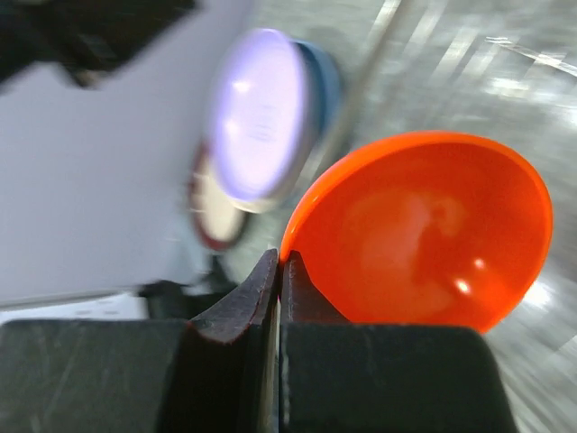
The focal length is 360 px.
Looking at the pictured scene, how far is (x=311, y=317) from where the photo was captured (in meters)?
0.080

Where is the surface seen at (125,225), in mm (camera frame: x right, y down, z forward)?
(-350, 22, 729)

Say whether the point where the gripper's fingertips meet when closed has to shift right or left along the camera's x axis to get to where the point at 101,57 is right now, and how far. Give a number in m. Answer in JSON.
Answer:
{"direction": "left", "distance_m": 0.115}

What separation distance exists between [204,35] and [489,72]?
470 mm

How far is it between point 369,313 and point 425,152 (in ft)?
0.274

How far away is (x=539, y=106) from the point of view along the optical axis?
245 millimetres

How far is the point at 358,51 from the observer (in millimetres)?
378

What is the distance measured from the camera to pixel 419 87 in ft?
1.049

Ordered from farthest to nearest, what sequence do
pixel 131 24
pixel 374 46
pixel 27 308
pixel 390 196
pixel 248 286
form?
pixel 27 308
pixel 374 46
pixel 131 24
pixel 390 196
pixel 248 286

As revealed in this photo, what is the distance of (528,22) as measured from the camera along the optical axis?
9.92 inches

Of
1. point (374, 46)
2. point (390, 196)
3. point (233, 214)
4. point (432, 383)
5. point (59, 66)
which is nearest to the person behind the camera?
point (432, 383)

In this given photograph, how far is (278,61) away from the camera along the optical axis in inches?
16.28

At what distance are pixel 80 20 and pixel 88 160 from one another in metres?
0.471

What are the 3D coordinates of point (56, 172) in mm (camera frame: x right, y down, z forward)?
(-406, -71, 596)

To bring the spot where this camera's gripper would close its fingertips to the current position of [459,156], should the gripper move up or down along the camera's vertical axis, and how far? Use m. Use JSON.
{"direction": "up", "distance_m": 0.041}

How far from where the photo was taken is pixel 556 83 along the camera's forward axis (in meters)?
0.237

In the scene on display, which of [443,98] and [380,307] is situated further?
[443,98]

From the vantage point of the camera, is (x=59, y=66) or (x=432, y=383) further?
(x=59, y=66)

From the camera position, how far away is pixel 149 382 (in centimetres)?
3.0

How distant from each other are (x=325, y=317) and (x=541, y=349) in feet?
0.776

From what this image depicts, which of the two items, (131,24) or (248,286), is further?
(131,24)

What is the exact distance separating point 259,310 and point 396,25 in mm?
346

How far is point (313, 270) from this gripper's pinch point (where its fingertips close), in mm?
19

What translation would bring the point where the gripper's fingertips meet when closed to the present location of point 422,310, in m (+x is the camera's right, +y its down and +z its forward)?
(0.069, 0.030, 0.029)

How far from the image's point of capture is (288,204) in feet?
1.522

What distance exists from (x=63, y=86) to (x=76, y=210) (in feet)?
0.761

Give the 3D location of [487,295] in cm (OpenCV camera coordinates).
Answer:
(9.3, 3.9, 17.1)
